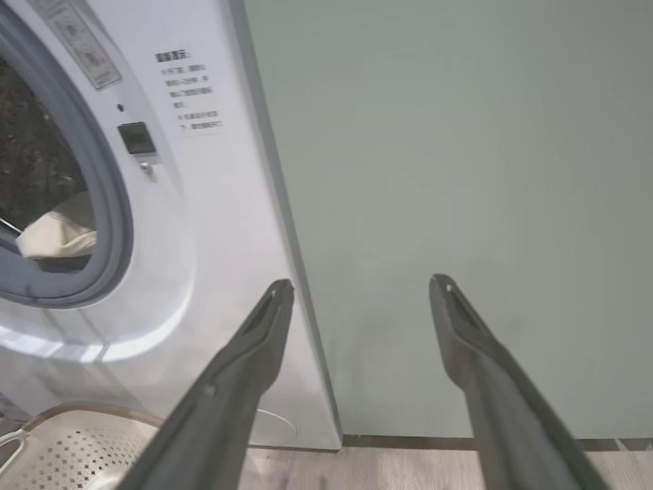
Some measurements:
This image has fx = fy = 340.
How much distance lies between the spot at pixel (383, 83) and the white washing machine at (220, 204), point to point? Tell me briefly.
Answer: Somewhere around 15.0 cm.
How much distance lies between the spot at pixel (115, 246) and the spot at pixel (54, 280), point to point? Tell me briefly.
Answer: Somewhere around 15.0 cm.
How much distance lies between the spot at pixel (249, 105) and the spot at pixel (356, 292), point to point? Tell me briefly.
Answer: Somewhere around 17.2 cm.
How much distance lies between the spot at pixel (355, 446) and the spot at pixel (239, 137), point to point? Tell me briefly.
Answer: Somewhere around 49.5 cm.
